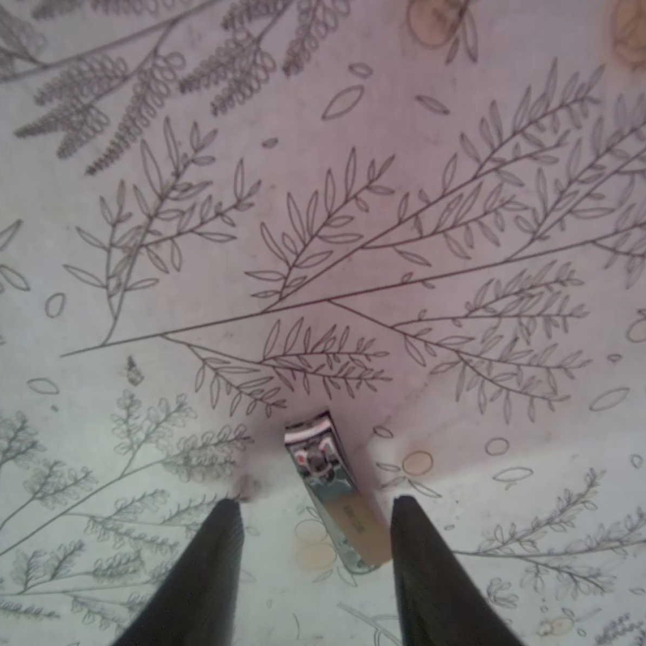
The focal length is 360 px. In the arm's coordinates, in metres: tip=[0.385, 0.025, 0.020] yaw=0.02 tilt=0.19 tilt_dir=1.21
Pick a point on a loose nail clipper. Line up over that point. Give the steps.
Loose nail clipper: pixel (334, 498)
Spot straight below the gripper: (314, 509)
Error right in the picture ≈ 0.005 m
Error up in the picture ≈ 0.003 m
Picture right, in the arm's axes = (cos(yaw), sin(yaw)) = (cos(0.02), sin(0.02)) = (1.000, 0.020)
Picture up, in the arm's axes = (-sin(yaw), cos(yaw)) = (-0.020, 1.000)
Move = error right * picture right + error up * picture up = 0.005 * (1.000, 0.020) + 0.003 * (-0.020, 1.000) = (0.005, 0.003) m
Target = tip + move = (0.385, 0.025) + (0.005, 0.003) = (0.390, 0.028) m
Distance to move = sqrt(0.005^2 + 0.003^2) = 0.006 m
Lined up to begin with (within 0.02 m)? 0.006 < 0.02, so yes
